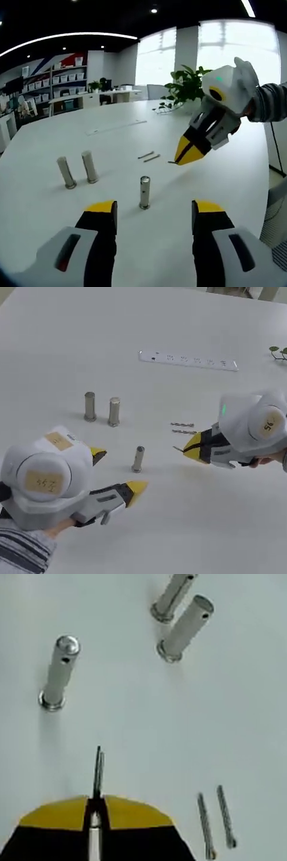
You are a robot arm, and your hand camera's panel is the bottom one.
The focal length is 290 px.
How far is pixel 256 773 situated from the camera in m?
0.253

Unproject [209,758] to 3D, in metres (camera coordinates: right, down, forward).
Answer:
(0.056, 0.035, 0.236)

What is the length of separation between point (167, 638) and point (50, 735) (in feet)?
0.450

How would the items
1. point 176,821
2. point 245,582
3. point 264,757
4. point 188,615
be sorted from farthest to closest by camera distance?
point 245,582 → point 264,757 → point 188,615 → point 176,821

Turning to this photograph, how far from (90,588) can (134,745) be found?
0.544 ft

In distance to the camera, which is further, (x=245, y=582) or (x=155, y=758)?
(x=245, y=582)

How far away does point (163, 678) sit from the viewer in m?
0.251

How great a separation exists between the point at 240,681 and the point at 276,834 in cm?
16.3

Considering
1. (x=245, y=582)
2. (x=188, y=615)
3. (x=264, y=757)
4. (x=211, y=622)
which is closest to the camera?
(x=188, y=615)

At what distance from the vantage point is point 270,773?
260 mm

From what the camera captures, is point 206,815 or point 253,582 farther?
point 253,582

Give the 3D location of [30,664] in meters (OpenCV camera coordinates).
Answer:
(-0.085, -0.040, 0.201)

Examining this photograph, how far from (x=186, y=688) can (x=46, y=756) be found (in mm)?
138

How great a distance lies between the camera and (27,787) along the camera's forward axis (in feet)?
0.543

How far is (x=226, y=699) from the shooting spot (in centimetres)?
27.6

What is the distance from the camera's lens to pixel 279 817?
24.5 centimetres

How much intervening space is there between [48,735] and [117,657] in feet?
0.308

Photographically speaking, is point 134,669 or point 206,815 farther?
point 134,669

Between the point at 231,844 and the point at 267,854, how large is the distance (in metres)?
0.049

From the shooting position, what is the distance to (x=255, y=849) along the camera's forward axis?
219mm

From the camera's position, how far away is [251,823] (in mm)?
227

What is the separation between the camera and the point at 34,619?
22.0 cm

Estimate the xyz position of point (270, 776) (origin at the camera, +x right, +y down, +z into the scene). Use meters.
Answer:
(0.126, 0.061, 0.259)
